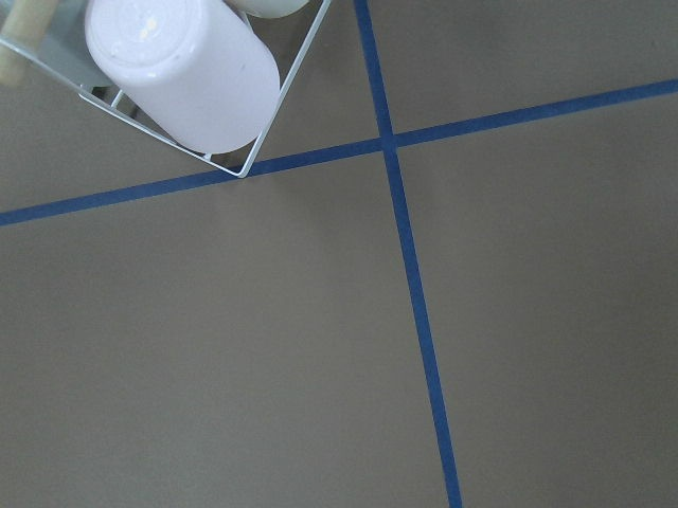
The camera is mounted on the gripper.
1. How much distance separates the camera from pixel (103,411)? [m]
0.373m
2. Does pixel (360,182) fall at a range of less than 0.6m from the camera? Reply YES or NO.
YES
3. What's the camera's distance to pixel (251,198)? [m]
0.367m
